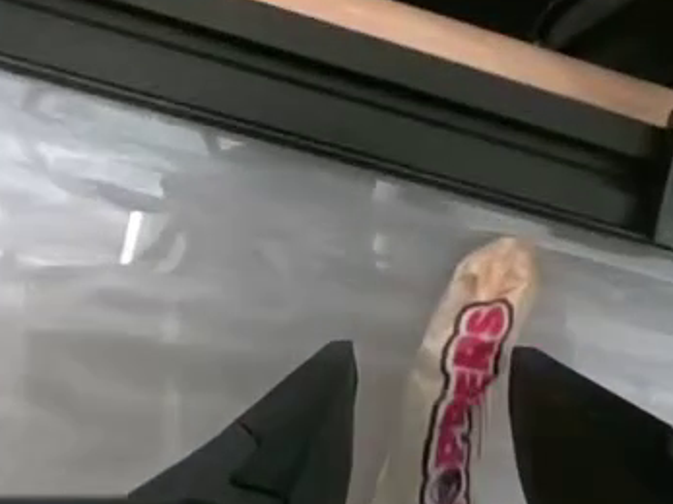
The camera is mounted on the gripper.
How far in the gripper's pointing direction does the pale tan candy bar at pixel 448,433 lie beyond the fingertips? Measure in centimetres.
About 0.9 cm.
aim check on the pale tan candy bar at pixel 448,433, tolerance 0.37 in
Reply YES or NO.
NO
